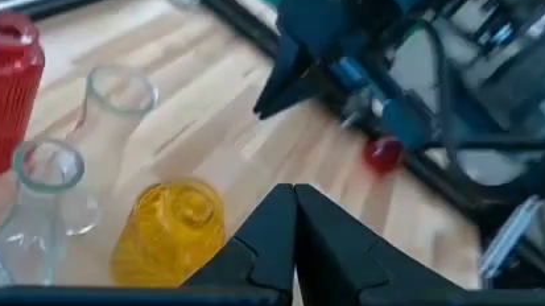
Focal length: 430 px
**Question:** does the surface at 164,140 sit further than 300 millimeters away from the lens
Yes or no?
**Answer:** Yes

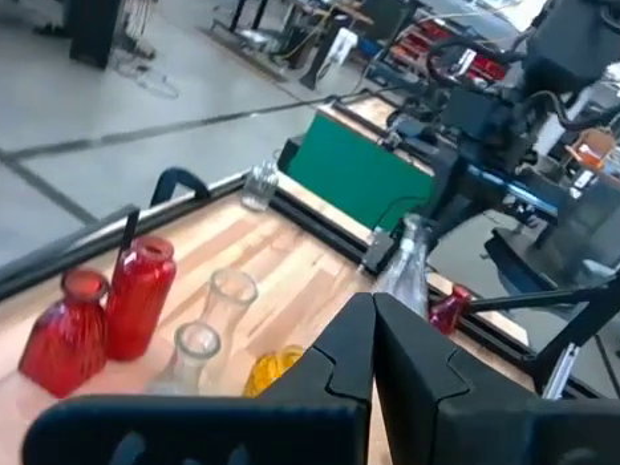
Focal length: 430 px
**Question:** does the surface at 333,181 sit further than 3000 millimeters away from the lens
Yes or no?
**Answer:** No

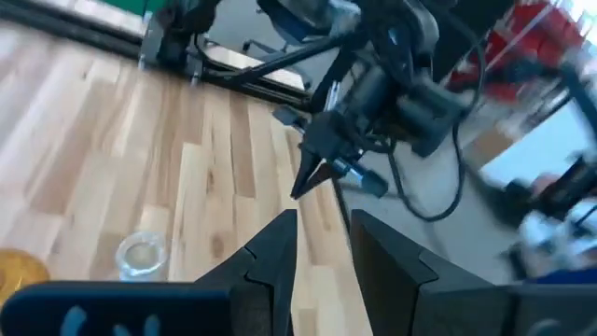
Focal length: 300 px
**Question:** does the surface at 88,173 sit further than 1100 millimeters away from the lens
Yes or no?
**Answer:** No

